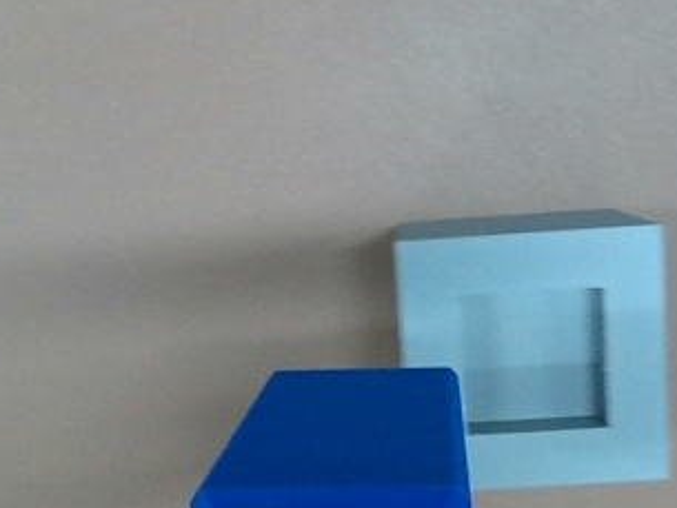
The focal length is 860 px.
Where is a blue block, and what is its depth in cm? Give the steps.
Location: (540, 307)
Edge pixels: (402, 357), (664, 343)
Apparent span = √((664 - 402)² + (357 - 343)²) = 262 px
Real span ≈ 9.1 cm
Depth = focal length × real span / apparent span = 860 × 9.1 / 262 = 29.9 cm
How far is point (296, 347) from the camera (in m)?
0.375
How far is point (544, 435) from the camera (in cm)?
30.0
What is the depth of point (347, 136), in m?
0.363
